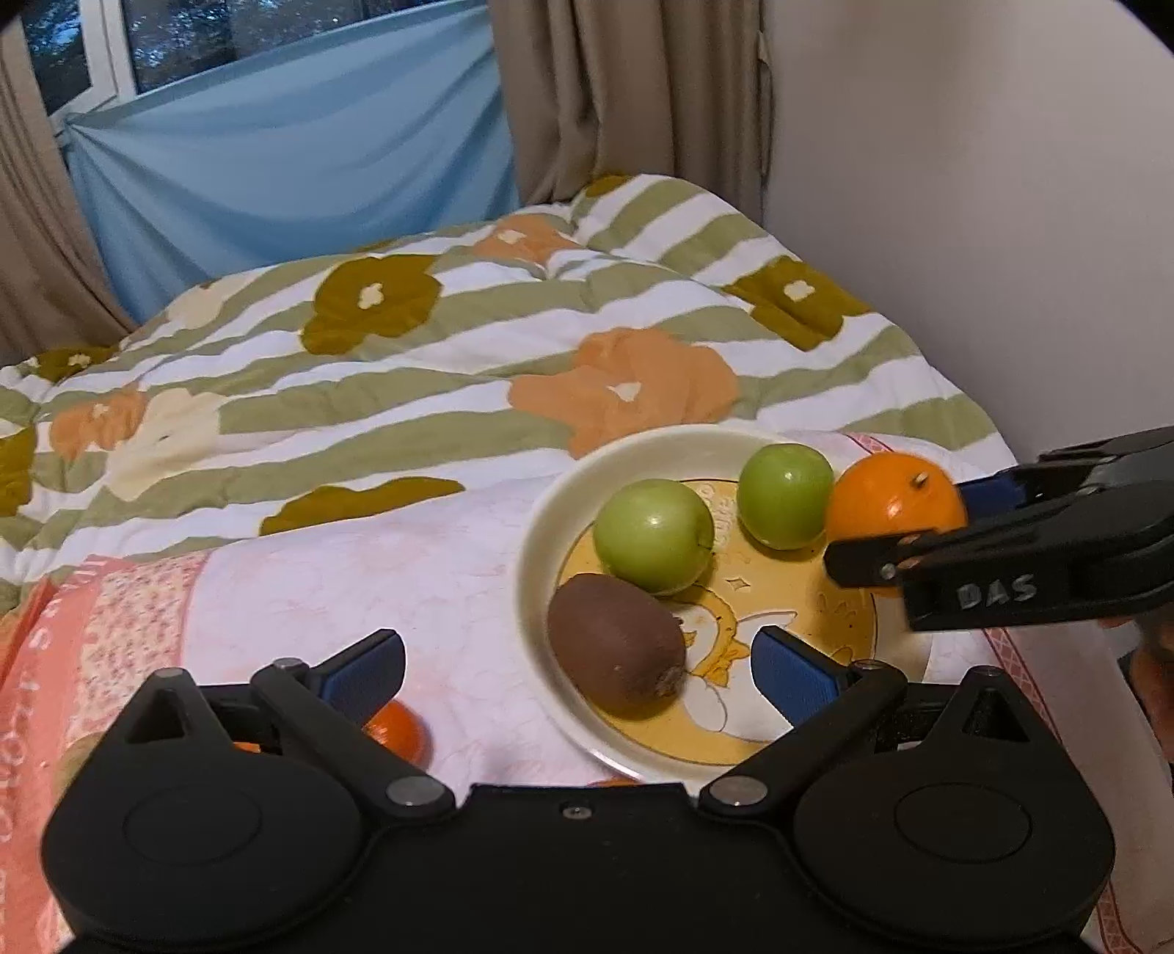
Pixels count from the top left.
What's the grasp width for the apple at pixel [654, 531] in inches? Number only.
2.1

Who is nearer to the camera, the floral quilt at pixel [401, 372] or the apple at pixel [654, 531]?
apple

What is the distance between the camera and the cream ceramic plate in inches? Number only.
8.6

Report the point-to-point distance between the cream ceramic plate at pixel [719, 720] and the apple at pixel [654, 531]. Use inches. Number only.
3.4

